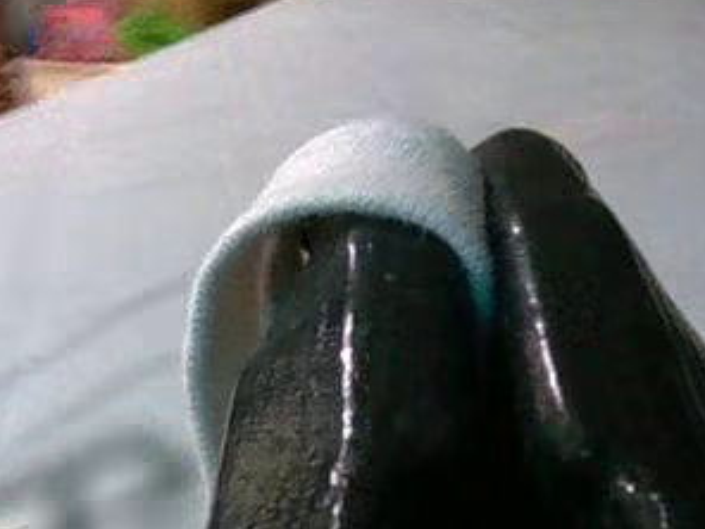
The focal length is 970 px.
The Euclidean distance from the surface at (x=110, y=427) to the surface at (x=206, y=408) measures 8.8 in.
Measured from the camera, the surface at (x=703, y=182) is 15.5 in away.
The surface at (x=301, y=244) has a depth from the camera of 3.0 in.
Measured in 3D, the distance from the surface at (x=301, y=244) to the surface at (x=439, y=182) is 0.5 in.
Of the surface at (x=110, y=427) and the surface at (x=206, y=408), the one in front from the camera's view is the surface at (x=206, y=408).
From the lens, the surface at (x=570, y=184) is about 3.2 in away.
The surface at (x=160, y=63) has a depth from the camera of 27.3 in.
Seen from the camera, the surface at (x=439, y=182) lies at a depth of 3.0 in.
